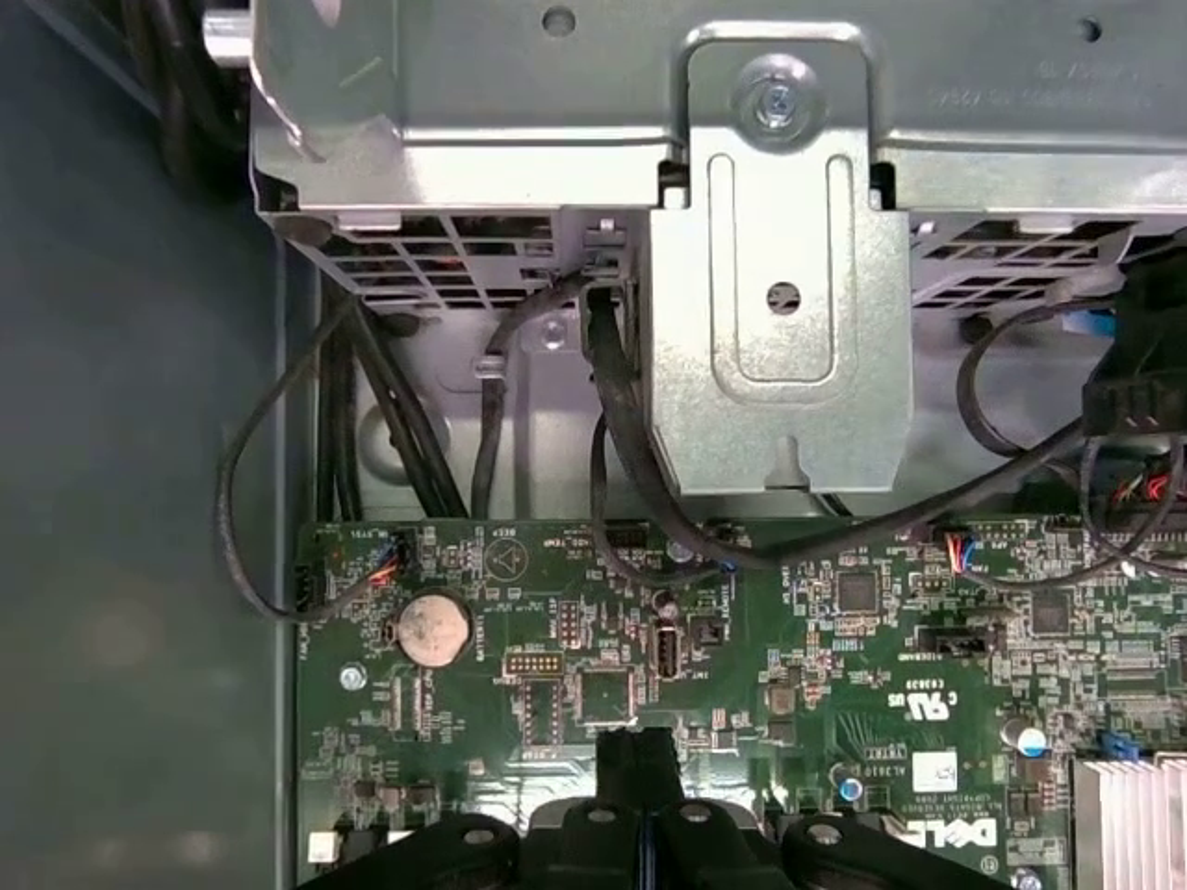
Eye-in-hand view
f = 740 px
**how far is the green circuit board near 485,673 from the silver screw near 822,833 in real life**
approximately 12.6 centimetres

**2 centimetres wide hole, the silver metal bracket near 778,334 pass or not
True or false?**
false

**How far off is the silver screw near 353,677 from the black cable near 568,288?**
approximately 12.4 centimetres

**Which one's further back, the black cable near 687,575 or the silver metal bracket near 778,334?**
the black cable

